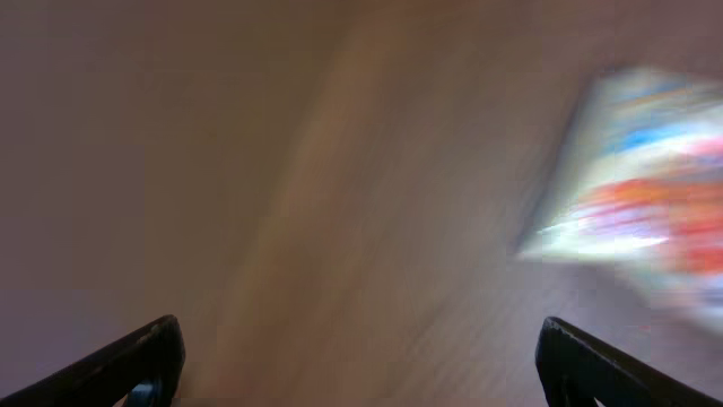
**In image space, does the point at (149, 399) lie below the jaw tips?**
Yes.

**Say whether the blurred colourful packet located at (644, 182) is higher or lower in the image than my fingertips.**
Higher.

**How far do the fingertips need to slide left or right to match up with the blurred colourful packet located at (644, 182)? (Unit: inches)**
Right: 7.2 in.

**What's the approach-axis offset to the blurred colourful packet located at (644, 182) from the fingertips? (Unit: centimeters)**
14.8 cm.

